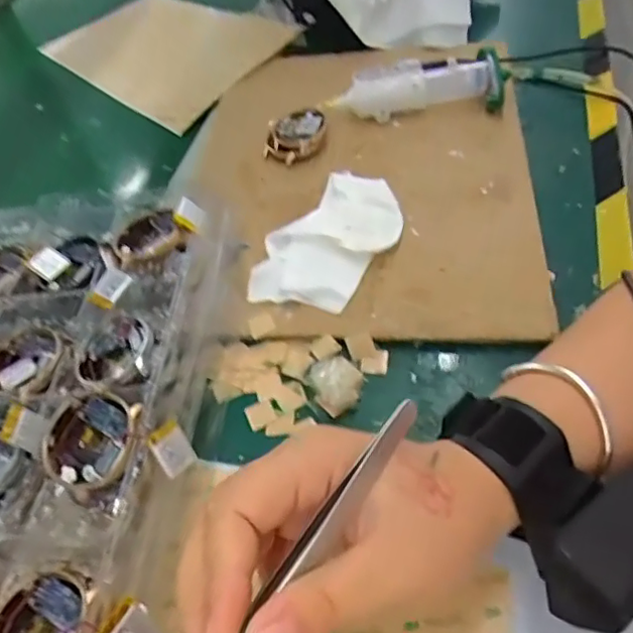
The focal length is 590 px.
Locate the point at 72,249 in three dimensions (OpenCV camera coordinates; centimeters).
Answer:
(-15.7, -4.3, 37.9)

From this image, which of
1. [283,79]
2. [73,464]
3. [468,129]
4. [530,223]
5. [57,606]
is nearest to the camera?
[57,606]

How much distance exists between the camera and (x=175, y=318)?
0.328 meters

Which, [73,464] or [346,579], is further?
[73,464]

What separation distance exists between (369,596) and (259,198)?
1.024ft

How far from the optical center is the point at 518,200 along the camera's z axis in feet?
1.335

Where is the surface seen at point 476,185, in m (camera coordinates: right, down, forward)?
(0.113, -0.092, 0.416)

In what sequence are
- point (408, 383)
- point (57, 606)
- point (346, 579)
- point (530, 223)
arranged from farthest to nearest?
1. point (530, 223)
2. point (408, 383)
3. point (57, 606)
4. point (346, 579)

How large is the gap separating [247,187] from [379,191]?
0.326 ft

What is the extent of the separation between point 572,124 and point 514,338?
0.739 ft

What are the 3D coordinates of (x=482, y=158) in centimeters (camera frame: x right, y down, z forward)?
(12.2, -11.6, 43.4)

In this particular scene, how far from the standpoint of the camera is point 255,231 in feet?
1.356

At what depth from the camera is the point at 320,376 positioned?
1.076 feet

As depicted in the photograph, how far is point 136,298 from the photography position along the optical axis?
354 mm

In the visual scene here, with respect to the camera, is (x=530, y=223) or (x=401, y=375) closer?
(x=401, y=375)

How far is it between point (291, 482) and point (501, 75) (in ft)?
1.289

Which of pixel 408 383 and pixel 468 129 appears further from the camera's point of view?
pixel 468 129

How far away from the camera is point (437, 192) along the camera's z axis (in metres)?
0.416

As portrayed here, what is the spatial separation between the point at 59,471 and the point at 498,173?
0.339 meters

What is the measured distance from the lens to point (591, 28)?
66.7cm

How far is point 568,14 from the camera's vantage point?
656 millimetres

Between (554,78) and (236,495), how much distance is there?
434mm

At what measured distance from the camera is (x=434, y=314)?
0.349 meters
